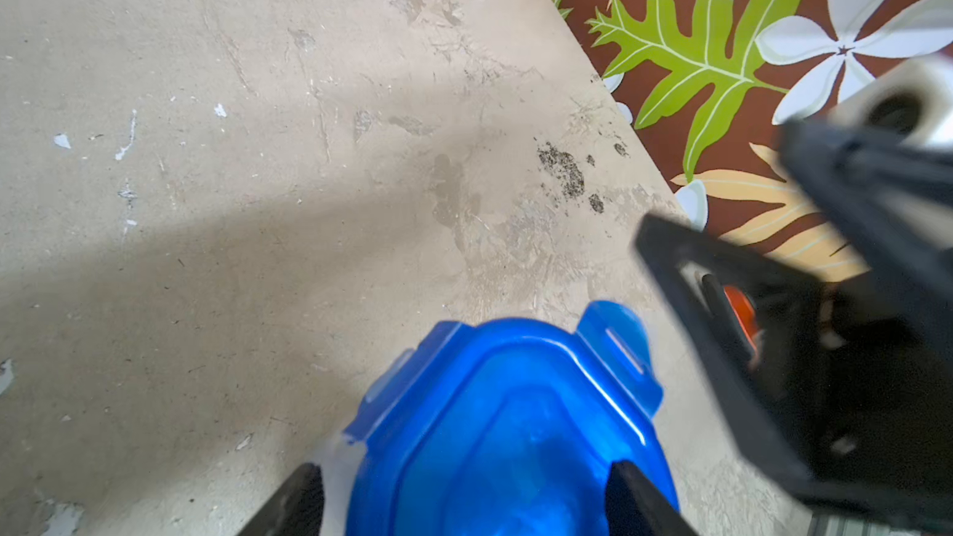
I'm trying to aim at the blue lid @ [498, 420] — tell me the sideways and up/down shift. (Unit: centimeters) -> right by 0.7, up by 1.4
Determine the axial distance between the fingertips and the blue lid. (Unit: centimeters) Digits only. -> 0.6
